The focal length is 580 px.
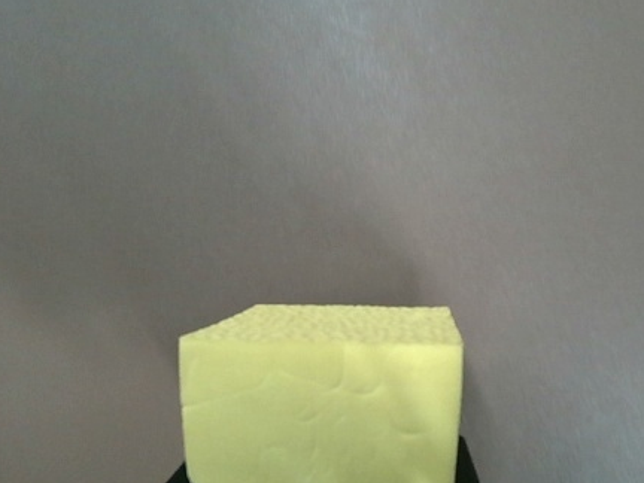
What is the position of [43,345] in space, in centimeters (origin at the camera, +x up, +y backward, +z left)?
(-3.8, -21.6, 10.0)

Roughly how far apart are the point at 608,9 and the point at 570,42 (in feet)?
0.052

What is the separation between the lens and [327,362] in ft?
0.387

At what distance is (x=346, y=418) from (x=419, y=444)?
1.6cm

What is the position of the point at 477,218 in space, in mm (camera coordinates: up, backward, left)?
(8, -189, -52)

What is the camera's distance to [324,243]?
0.649 ft

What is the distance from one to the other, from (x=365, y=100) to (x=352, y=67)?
1.2 cm

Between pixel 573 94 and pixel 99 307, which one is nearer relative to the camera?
pixel 573 94

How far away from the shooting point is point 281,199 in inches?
7.88

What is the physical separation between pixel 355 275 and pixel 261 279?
3.3 centimetres

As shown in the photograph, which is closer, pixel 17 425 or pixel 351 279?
pixel 351 279

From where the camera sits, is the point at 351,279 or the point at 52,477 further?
the point at 52,477

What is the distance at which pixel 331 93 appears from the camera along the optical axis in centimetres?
19.7

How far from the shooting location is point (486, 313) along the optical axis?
0.620 ft

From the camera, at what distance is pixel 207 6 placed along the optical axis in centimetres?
20.3

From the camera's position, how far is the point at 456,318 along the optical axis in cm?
19.1

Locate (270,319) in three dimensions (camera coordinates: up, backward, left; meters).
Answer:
(-0.021, -0.155, 0.013)

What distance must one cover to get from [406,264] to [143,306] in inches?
3.69

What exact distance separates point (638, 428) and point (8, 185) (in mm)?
235

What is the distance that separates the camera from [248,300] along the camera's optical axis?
0.665 feet

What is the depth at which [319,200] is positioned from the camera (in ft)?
0.649
